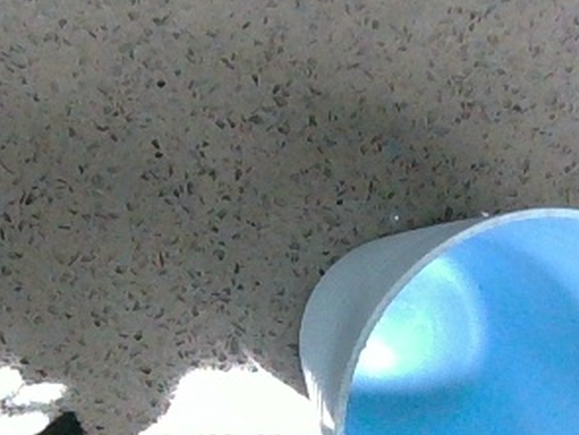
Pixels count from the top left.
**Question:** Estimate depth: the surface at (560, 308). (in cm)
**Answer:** Around 17.9 cm.

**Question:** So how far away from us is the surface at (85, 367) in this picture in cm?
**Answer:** The surface at (85, 367) sits about 19.6 cm away.

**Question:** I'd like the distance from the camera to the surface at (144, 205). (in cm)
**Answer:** Somewhere near 19.9 cm.

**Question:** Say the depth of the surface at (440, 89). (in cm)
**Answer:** Its depth is about 21.4 cm.

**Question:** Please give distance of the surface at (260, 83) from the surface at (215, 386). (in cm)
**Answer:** Looks like 7.9 cm.

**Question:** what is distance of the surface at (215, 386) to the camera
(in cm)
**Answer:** Around 20.3 cm.

